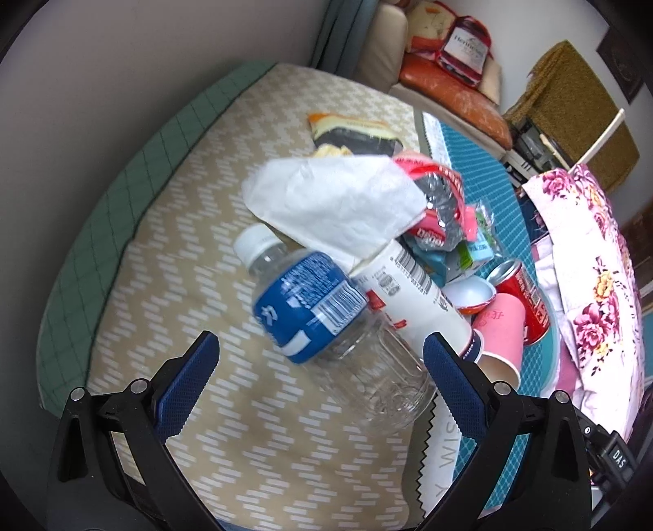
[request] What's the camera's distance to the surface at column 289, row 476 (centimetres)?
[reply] 13.5 centimetres
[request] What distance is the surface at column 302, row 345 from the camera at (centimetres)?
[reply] 13.2 centimetres
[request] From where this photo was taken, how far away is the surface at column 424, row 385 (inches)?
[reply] 7.5 inches
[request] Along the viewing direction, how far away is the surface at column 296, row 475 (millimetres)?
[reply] 136 millimetres
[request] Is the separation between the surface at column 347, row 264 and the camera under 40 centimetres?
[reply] yes
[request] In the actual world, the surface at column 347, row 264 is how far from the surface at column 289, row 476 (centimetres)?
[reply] 16.7 centimetres
